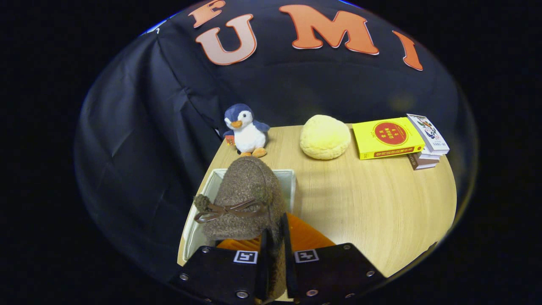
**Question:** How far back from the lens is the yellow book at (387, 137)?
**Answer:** I'd estimate 36.2cm.

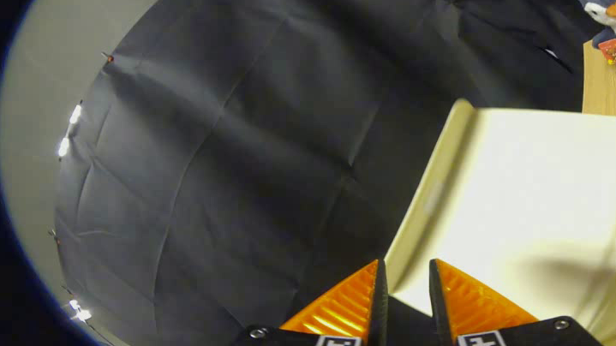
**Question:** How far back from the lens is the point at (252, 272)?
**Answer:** I'd estimate 72.7cm.

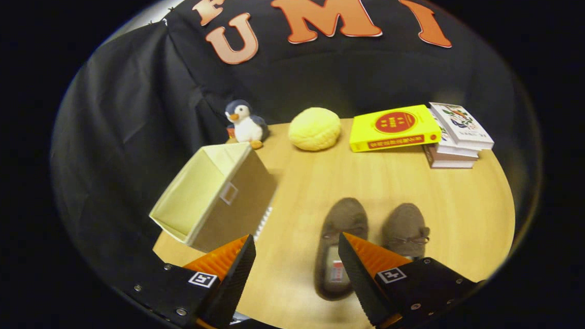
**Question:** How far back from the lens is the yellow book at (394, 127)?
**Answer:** I'd estimate 41.1cm.

